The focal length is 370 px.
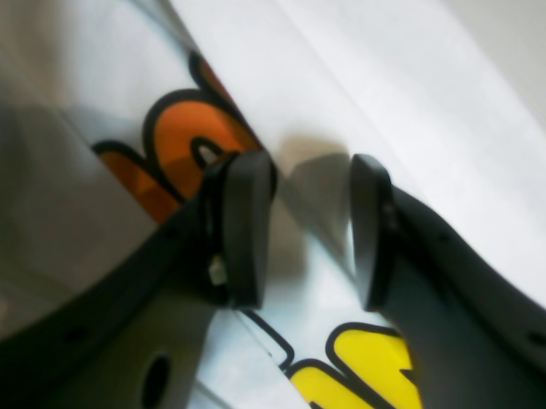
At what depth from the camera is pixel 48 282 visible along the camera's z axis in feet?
0.418

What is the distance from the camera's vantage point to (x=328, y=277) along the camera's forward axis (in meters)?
0.132

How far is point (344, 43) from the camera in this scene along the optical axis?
13.5cm

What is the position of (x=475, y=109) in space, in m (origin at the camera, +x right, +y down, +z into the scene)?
(0.083, -0.039, 0.143)

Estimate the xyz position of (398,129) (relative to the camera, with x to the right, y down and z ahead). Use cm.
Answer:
(5.0, -3.0, 14.1)

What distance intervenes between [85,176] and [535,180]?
0.175 m

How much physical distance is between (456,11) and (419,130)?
49 millimetres

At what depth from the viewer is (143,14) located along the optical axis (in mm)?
117

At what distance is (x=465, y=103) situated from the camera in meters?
0.142

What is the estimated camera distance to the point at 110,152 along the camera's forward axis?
0.123 meters

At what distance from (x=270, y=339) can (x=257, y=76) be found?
0.100 m

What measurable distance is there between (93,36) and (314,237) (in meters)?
0.094

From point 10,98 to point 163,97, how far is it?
0.045m

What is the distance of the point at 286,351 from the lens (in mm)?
151

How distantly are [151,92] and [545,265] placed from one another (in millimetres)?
173

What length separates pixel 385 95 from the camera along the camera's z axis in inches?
5.47

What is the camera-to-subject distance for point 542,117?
0.149 metres

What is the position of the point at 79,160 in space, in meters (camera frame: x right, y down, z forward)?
(-0.061, -0.014, 0.123)
